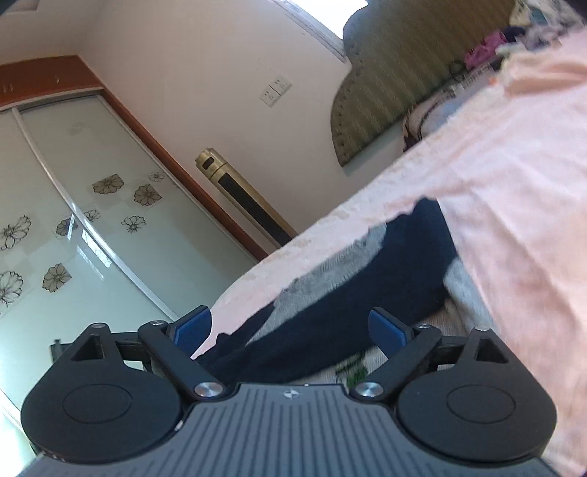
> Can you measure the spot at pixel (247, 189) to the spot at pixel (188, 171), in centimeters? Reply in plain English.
About 53.1 cm apart.
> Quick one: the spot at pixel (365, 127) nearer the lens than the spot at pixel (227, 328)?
No.
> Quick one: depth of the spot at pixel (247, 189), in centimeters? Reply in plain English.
Maybe 134.4 cm.
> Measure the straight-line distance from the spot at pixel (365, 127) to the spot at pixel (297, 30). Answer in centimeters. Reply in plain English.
roughly 64.0 cm
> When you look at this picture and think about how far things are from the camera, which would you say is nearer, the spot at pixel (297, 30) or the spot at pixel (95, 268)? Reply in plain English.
I'd say the spot at pixel (95, 268).
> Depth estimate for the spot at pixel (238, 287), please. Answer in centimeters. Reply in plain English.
I'd estimate 79.7 cm.
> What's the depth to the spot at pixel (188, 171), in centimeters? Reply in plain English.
It's 160.1 cm away.
